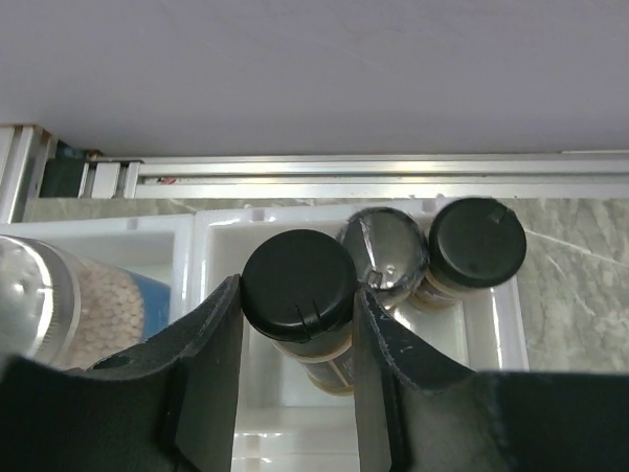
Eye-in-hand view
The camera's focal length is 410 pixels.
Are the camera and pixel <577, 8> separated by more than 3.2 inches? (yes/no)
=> Yes
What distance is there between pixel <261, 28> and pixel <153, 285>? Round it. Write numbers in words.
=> Six inches
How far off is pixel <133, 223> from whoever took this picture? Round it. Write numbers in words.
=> Nine inches
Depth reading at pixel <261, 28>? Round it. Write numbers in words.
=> Nine inches
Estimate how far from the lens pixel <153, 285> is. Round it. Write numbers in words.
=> Eight inches
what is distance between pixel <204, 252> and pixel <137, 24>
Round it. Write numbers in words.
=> Five inches
